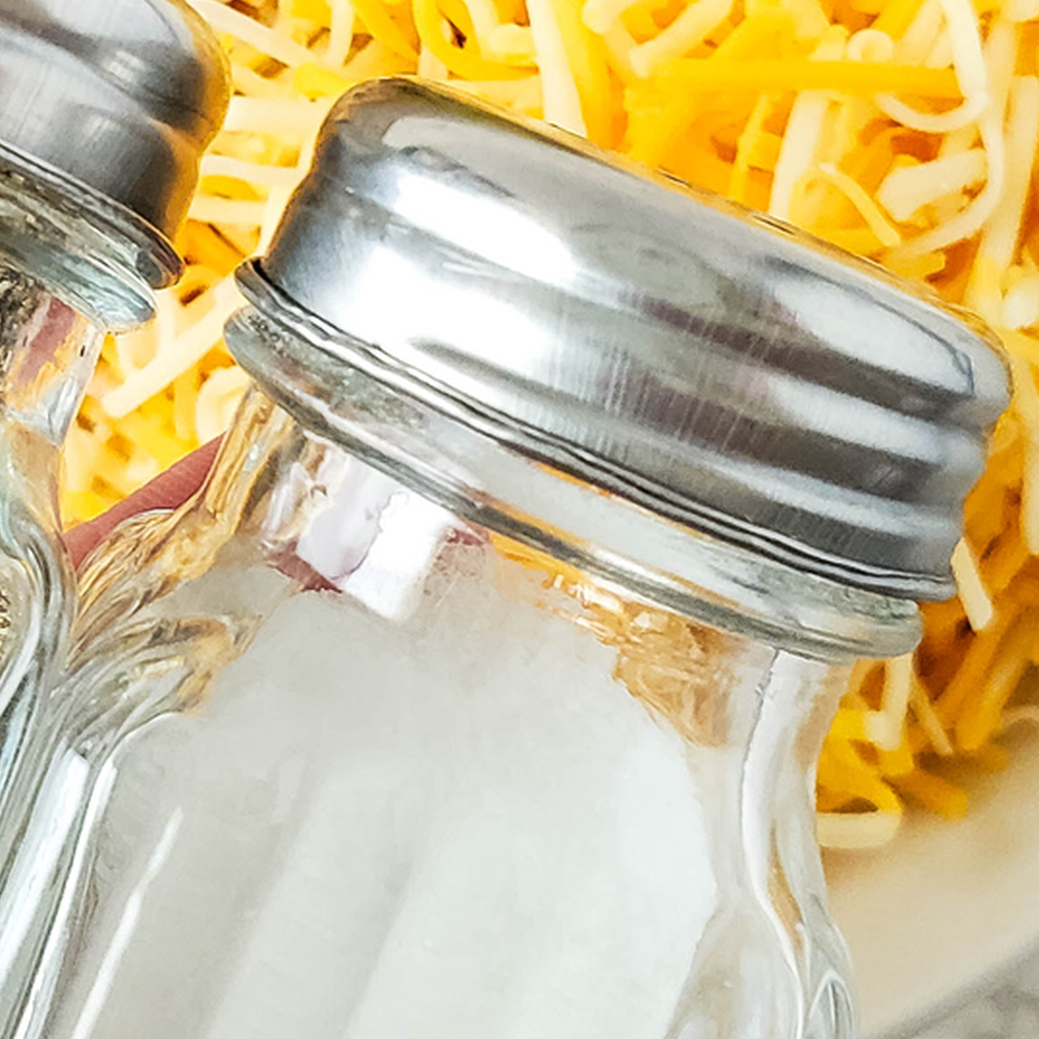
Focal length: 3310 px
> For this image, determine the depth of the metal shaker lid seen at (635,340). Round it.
roughly 18 cm
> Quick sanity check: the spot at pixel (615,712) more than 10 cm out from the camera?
yes
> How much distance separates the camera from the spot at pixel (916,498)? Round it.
roughly 19 cm
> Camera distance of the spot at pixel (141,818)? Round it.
roughly 19 cm
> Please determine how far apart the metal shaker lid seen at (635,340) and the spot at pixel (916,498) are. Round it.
roughly 2 cm
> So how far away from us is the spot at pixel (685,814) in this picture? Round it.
roughly 19 cm
